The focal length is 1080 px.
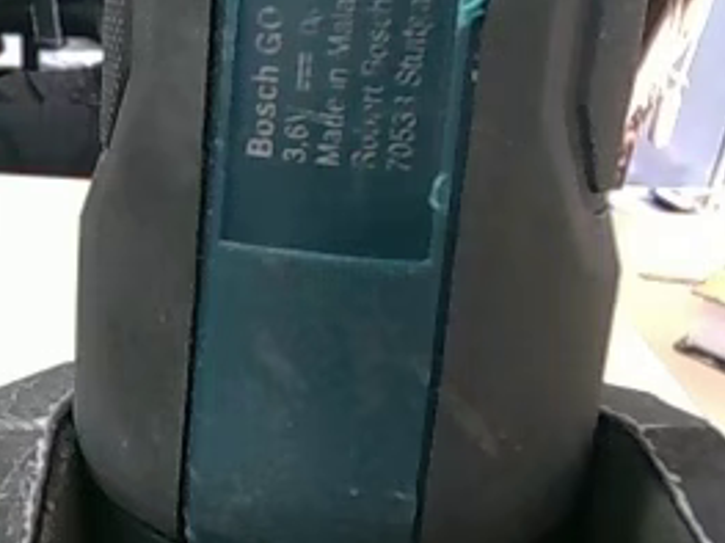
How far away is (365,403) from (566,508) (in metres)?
0.019

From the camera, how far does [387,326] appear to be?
0.064 meters

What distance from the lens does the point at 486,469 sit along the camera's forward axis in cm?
6.9

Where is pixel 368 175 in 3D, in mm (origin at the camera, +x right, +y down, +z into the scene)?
(0, -5, 63)

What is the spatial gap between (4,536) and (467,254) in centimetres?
3.2

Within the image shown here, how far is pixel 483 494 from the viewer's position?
70 mm

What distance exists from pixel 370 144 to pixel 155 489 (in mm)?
26

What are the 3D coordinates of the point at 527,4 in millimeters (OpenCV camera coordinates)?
(9, -15, 63)

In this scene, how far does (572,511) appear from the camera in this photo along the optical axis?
0.077 metres

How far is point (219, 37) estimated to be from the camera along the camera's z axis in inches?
2.44

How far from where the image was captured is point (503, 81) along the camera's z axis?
2.48 inches

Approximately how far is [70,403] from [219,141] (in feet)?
0.086

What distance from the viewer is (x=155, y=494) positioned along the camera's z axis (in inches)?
2.72

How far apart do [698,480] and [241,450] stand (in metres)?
0.029

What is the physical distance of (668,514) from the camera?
0.229ft

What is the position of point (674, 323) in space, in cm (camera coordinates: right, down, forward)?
(15.9, 2.7, 58.1)

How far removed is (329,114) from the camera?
0.204ft
